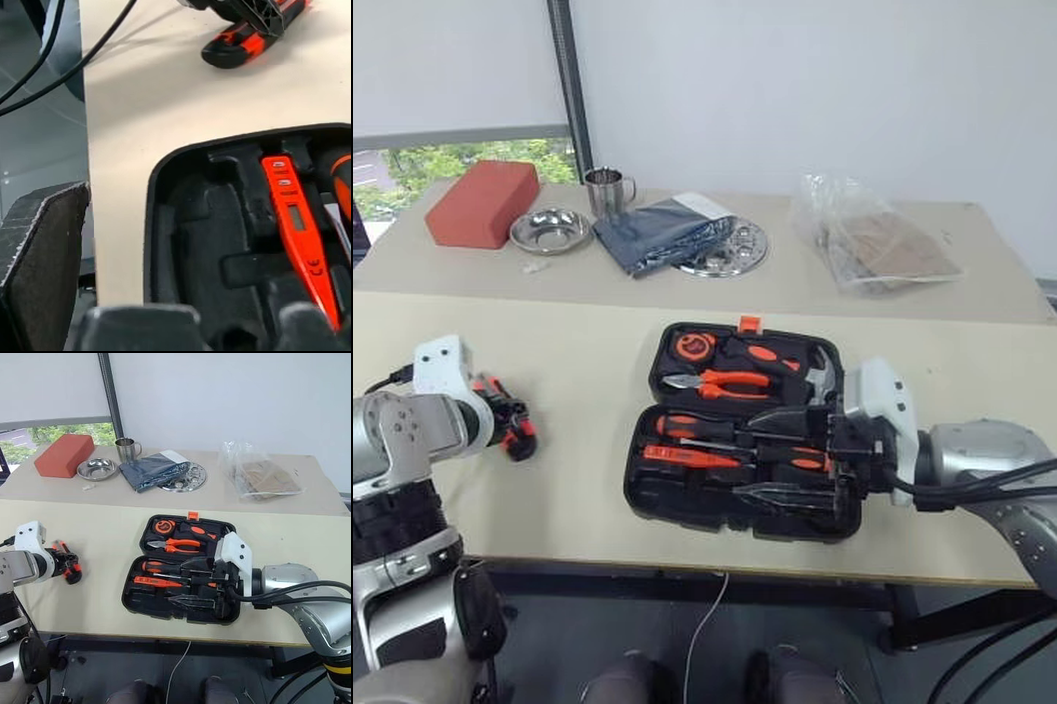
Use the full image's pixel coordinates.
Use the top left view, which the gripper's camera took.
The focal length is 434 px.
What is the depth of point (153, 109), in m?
0.323
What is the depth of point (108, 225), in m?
0.252
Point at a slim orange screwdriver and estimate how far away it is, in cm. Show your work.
Position in the image: (295, 241)
Endpoints: (284, 246), (321, 237)
Apparent size = √((321 - 284)² + (246 - 237)²) = 38 px
Real size ≈ 1.9 cm
Depth = focal length × real size / apparent size = 434 × 1.9 / 38 = 21.7 cm
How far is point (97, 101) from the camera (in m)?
0.335
